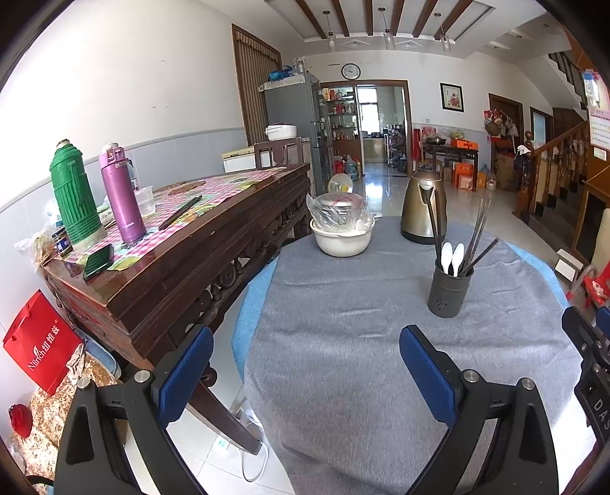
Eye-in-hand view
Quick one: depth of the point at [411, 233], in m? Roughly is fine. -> 0.66 metres
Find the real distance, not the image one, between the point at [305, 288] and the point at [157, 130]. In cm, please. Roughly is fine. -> 152 centimetres
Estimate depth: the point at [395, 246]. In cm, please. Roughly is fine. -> 66 centimetres
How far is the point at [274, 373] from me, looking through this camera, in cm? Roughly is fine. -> 35 centimetres
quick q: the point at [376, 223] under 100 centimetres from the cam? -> yes
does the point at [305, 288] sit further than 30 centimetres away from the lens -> yes
